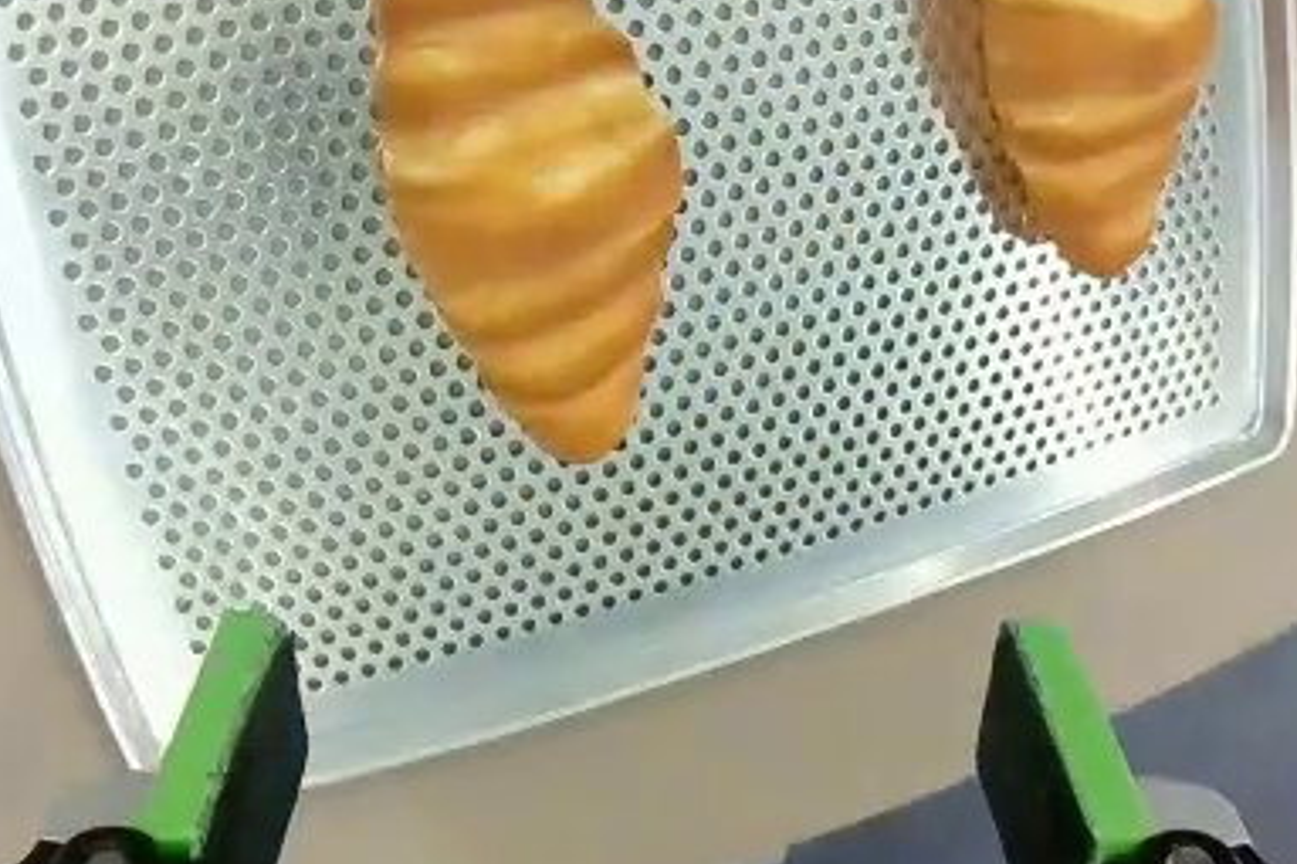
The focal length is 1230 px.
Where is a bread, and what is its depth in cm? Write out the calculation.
Location: (523, 130)
Opposite edges: (398, 230), (652, 95)
Span in the image = sqrt((652 - 398)^2 + (230 - 95)^2) = 288 px
Real span: about 6.6 cm
Distance from the camera = focal length * real span / span in the image = 1230 * 6.6 / 288 = 28.2 cm
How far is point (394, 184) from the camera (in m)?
0.276
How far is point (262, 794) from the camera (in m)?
0.114
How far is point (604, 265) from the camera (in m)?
0.280
